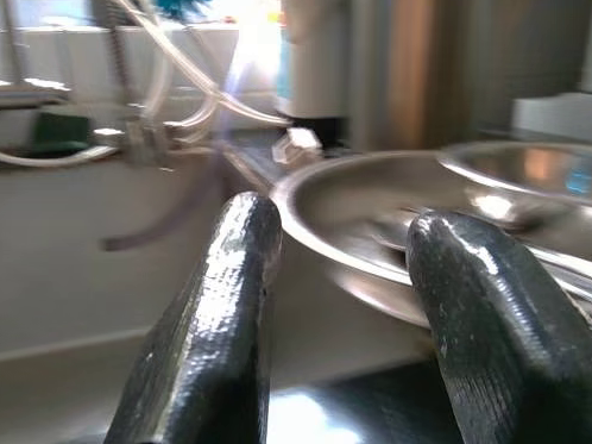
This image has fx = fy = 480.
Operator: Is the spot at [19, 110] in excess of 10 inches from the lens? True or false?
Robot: true
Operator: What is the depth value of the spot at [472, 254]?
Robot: 3.0 inches
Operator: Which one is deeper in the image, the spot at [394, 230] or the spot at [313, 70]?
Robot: the spot at [313, 70]
